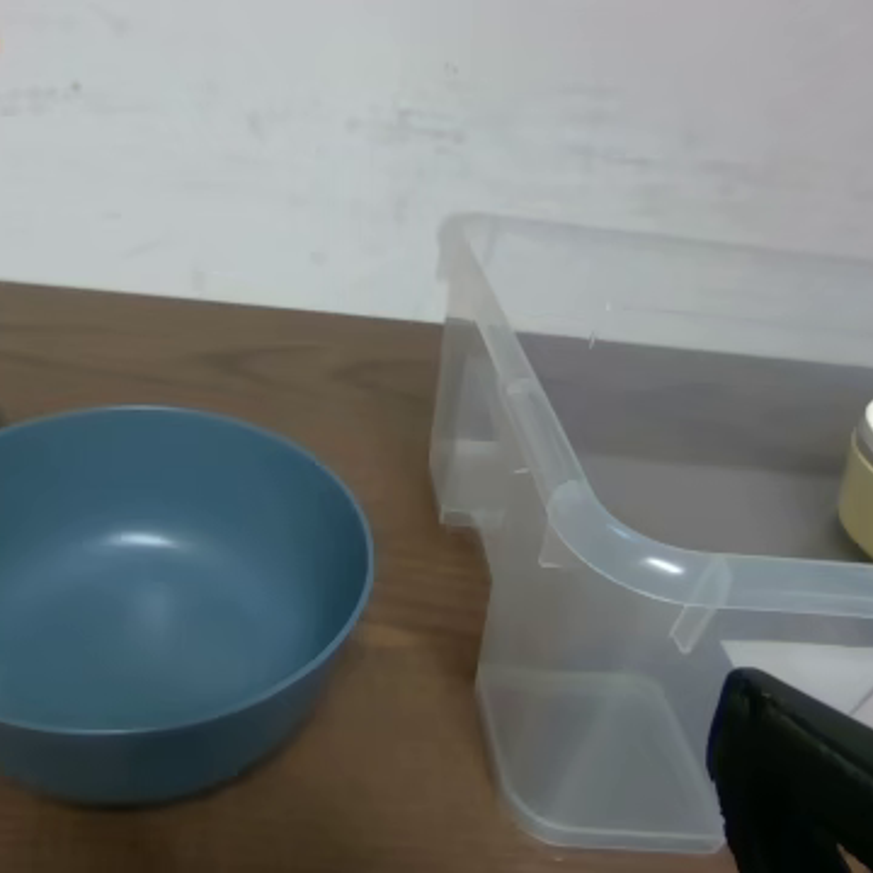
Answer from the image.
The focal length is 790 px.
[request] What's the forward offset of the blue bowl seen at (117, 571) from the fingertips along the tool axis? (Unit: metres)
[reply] 0.211
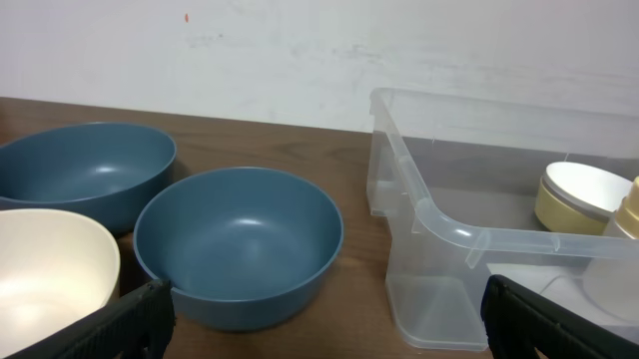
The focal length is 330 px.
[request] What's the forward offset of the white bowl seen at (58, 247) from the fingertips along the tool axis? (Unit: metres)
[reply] 0.135
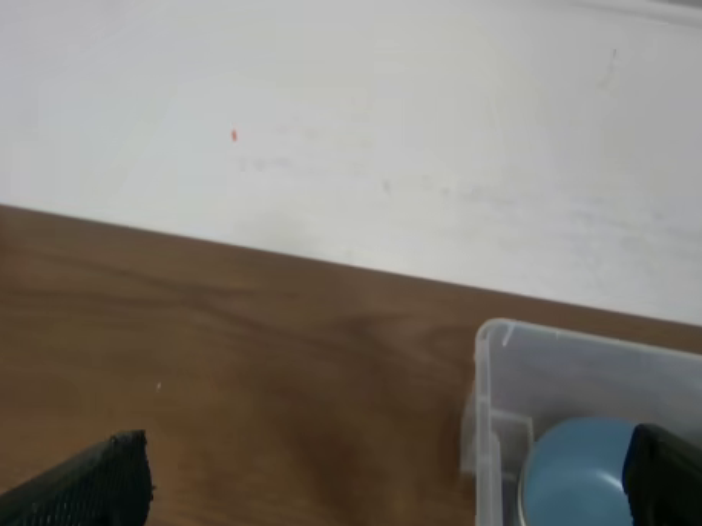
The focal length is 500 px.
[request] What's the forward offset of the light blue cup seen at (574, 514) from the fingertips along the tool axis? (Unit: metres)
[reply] 0.230
